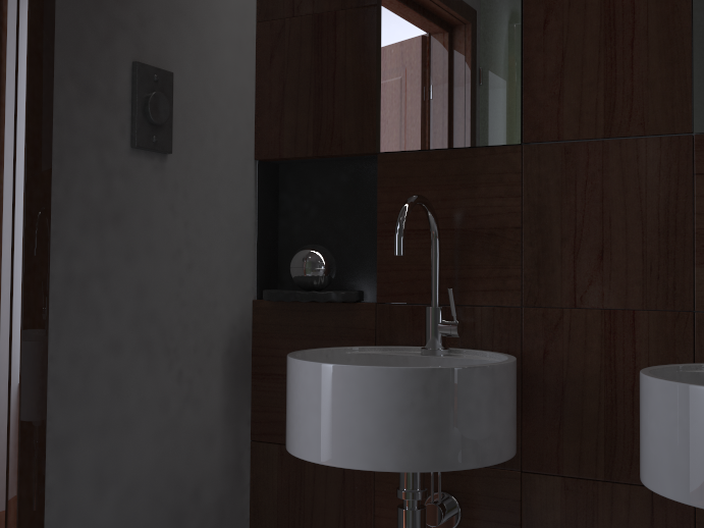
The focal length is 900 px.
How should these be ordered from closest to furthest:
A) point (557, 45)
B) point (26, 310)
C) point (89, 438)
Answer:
point (26, 310) → point (89, 438) → point (557, 45)

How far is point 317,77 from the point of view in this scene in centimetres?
198

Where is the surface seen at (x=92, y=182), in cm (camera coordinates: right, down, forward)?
(-46, -14, 161)

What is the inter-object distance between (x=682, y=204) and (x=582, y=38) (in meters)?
0.37

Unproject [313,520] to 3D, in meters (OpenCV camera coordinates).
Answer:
(-0.08, 0.55, 1.97)

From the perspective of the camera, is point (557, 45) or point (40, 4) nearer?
point (40, 4)

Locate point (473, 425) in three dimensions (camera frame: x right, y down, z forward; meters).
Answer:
(0.20, 0.26, 1.48)

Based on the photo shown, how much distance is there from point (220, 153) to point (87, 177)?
1.33ft

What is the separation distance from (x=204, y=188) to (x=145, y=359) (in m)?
0.39

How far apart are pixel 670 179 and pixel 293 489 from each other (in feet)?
3.36

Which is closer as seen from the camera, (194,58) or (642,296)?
(642,296)

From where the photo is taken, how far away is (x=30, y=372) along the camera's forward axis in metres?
1.48

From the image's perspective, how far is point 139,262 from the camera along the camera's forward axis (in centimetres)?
172

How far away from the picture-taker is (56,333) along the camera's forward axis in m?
1.53

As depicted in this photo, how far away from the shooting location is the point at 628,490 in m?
1.66

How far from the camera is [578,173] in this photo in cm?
171

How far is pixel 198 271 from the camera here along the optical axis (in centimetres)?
188

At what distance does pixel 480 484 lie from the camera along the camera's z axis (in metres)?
1.79

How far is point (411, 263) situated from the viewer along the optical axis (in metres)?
1.87

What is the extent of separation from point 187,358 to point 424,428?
24.0 inches

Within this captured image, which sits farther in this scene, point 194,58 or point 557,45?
point 194,58

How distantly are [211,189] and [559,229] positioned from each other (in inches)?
28.6

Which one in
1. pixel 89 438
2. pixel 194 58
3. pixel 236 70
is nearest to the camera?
pixel 89 438
